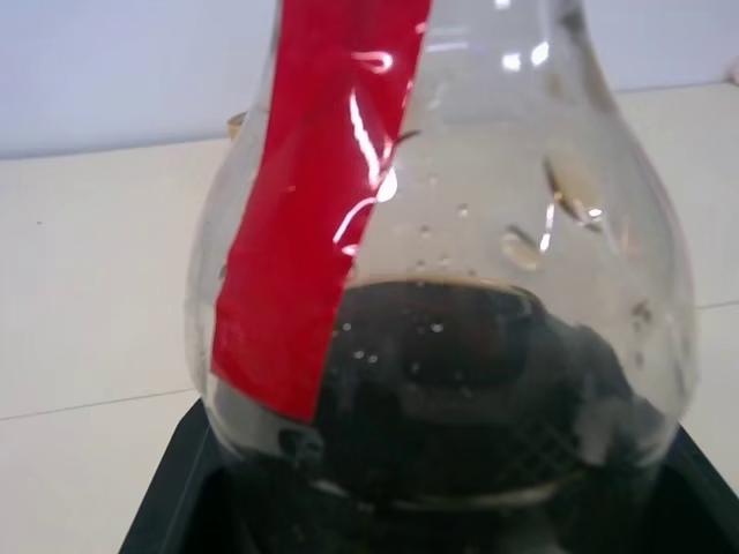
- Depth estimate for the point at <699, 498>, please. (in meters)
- Roughly 0.062 m
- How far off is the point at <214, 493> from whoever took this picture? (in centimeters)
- Roughly 6.2 cm
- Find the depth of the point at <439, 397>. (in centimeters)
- Roughly 7.8 cm
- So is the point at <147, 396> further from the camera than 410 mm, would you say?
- Nope
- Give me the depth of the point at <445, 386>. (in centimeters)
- Roughly 8.4 cm
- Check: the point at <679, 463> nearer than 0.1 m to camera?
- Yep
